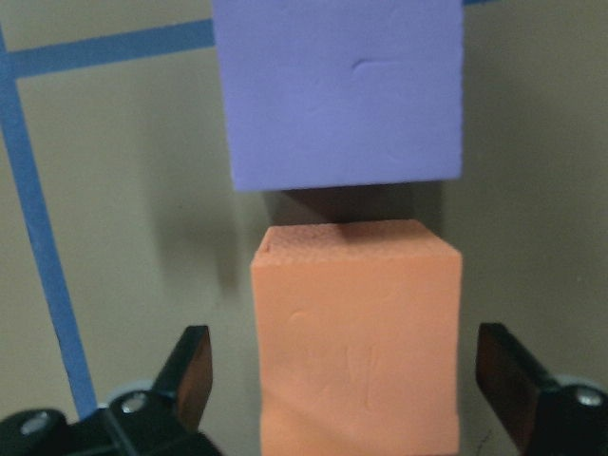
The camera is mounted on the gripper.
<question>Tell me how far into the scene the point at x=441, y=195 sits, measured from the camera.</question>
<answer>~17.9 centimetres</answer>
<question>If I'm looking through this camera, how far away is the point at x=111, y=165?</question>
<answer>~17.6 centimetres</answer>
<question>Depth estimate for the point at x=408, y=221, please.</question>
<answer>~17.6 centimetres</answer>
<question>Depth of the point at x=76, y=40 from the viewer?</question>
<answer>~16.8 centimetres</answer>
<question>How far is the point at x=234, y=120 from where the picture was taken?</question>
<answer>~11.4 centimetres</answer>
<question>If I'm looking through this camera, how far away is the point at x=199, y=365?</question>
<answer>~13.1 centimetres</answer>
